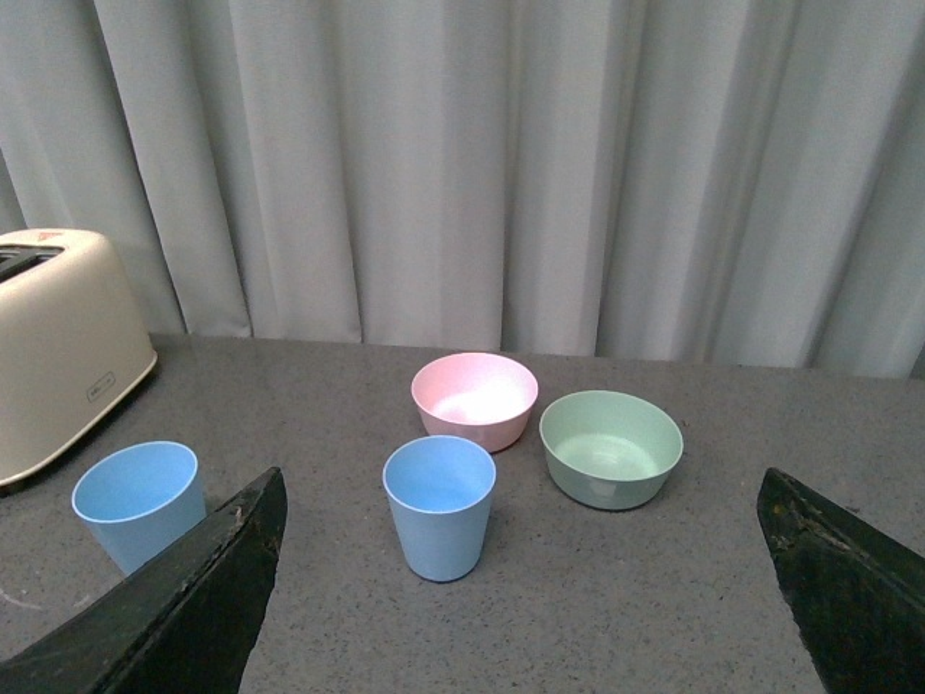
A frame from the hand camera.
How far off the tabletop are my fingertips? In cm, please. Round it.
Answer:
28 cm
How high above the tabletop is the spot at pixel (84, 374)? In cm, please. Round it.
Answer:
6 cm
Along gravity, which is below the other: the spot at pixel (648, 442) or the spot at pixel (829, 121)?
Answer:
The spot at pixel (648, 442)
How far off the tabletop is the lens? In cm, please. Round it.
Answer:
35 cm
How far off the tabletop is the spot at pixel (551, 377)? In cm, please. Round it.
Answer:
0 cm
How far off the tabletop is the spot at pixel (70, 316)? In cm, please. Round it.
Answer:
12 cm
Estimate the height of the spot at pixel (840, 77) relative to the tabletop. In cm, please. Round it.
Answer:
30 cm
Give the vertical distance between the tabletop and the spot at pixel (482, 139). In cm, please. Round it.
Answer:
24 cm
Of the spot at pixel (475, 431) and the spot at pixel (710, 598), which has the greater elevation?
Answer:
The spot at pixel (475, 431)
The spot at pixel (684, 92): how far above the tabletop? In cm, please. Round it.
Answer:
29 cm
